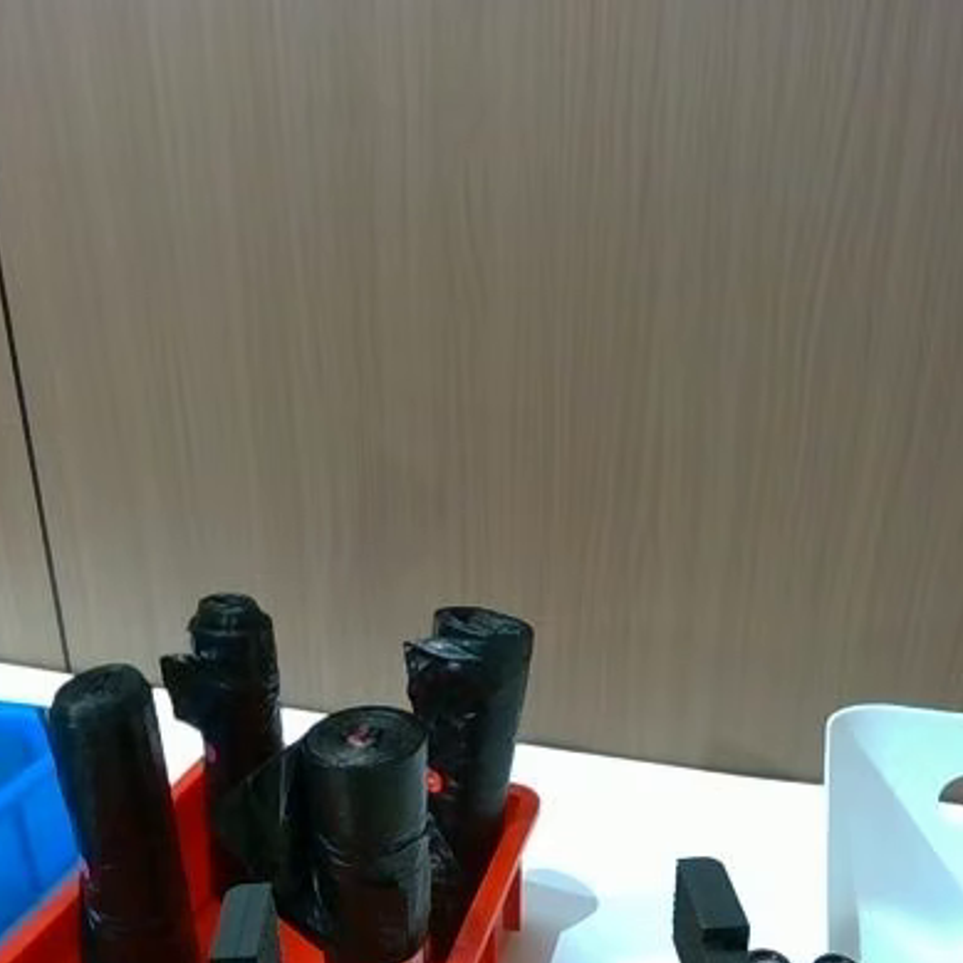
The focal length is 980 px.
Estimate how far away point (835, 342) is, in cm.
51.2
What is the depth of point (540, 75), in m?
0.510
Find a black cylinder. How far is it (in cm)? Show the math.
Location: (137, 917)
Opposite edges: (76, 843), (174, 829)
Size in pixels = √((174 - 76)² + (843 - 829)²) = 99 px
Real size ≈ 3.7 cm
Distance from the camera = focal length · real size / size in pixels = 980 · 3.7 / 99 = 36.6 cm
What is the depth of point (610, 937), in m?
0.484
